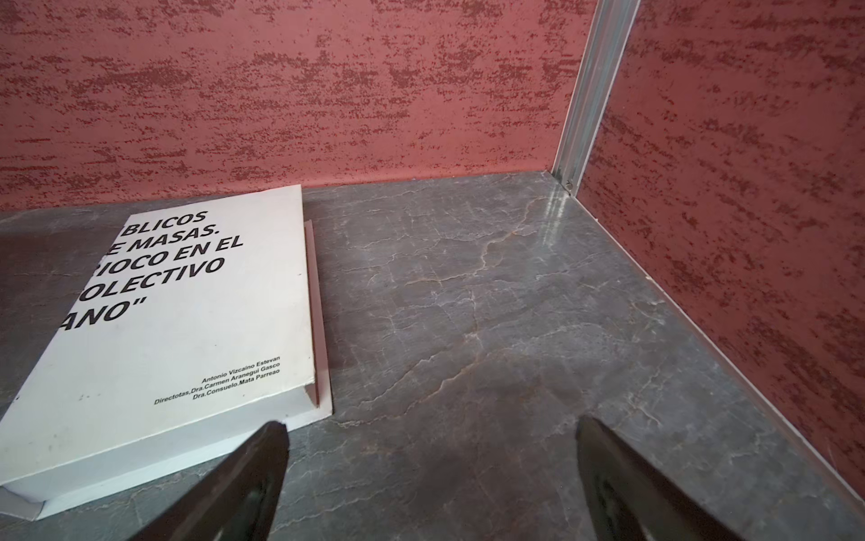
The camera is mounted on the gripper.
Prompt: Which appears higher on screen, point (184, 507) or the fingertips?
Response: the fingertips

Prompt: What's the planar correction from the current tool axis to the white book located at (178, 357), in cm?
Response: 14.8 left; 3.8 down

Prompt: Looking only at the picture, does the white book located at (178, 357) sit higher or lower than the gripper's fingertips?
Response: higher

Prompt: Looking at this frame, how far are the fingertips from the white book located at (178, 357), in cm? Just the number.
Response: 16.9

